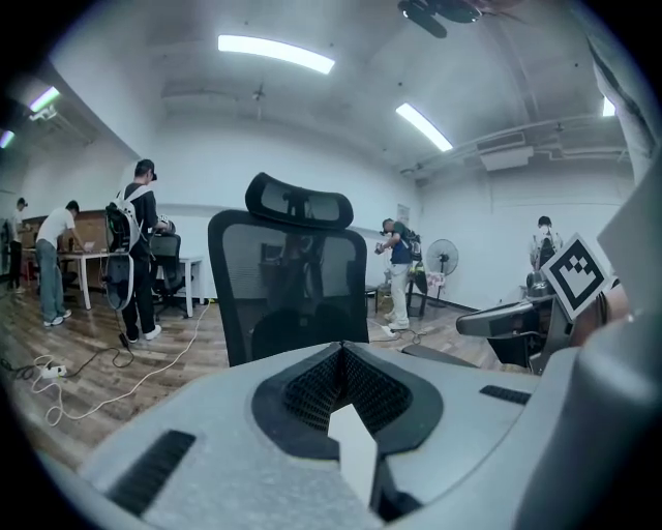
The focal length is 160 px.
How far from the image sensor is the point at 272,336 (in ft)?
1.17

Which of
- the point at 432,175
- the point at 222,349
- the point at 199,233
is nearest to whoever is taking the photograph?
the point at 222,349

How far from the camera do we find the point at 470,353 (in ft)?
4.04

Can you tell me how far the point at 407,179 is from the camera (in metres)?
3.36

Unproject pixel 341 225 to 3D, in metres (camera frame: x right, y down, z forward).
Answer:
(0.020, -0.142, 0.543)

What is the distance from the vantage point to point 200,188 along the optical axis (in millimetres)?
1701

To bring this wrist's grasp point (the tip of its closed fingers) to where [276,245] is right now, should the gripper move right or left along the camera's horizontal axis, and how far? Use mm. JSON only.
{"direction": "left", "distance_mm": 173}

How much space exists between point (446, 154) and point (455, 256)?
6.671 feet

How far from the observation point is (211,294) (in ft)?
6.55

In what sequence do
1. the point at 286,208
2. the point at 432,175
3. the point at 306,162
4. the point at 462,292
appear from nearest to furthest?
the point at 286,208 → the point at 306,162 → the point at 462,292 → the point at 432,175

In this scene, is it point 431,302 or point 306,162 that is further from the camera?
point 431,302

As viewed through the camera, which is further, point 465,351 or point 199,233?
point 199,233

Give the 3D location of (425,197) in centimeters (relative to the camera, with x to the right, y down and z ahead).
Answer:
(226.8, -173.1, 347.4)

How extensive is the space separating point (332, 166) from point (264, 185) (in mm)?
2643

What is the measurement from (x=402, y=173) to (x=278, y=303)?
157.52 inches

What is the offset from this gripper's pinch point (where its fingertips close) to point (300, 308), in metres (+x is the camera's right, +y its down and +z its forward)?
(-0.106, 0.067, 0.307)

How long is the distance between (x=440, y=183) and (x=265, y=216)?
4241mm

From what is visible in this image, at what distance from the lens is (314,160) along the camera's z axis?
238.2 cm

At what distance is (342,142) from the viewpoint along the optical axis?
2.52 meters

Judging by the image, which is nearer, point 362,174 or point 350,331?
point 350,331

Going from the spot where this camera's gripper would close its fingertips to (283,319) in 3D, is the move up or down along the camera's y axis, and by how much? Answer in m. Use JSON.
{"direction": "down", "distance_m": 0.088}

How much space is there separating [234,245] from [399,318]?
193.0 cm

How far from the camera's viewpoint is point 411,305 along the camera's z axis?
2.82m

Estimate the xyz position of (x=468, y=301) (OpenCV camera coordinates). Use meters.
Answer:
(2.721, 0.753, 2.627)

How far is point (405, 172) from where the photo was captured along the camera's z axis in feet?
10.24

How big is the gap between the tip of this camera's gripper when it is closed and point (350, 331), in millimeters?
417

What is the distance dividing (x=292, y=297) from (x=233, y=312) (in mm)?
153
